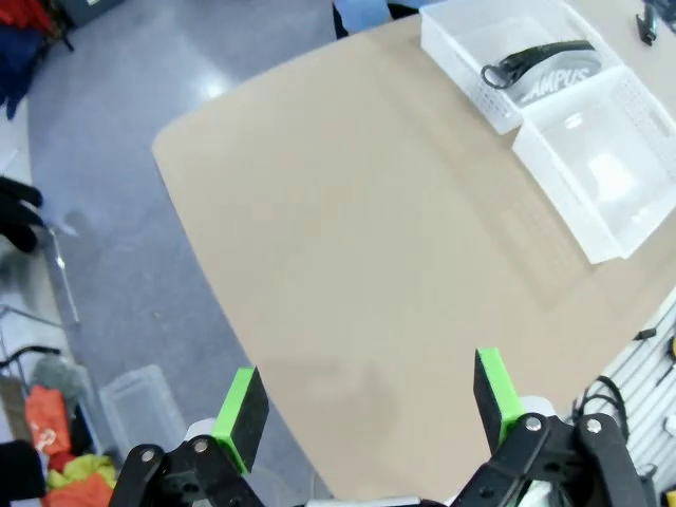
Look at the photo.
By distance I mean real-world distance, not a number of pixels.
Distance from point (395, 474) to point (144, 39)?
=> 232.2cm.
From the camera, how far is point (210, 302)?
=> 134.5cm.
Distance of point (25, 386) from the lens?
=> 106.7cm.
Say the depth of point (278, 126).
=> 48.9cm.
